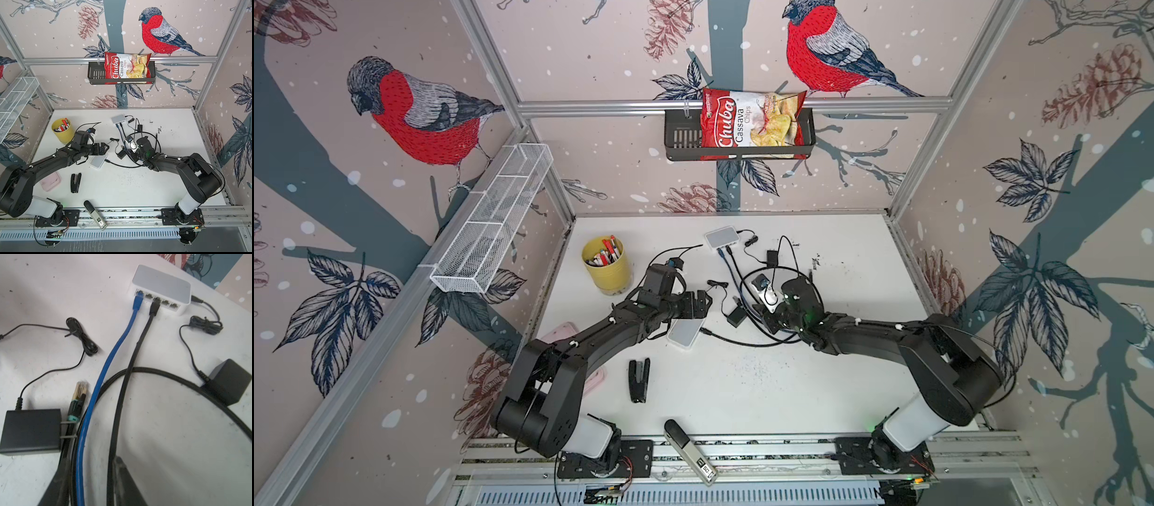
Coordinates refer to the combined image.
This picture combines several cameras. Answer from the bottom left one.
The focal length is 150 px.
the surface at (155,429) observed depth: 7 inches
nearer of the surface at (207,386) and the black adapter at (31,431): The black adapter at (31,431)
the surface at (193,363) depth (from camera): 10 inches
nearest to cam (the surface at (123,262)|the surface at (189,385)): The surface at (189,385)
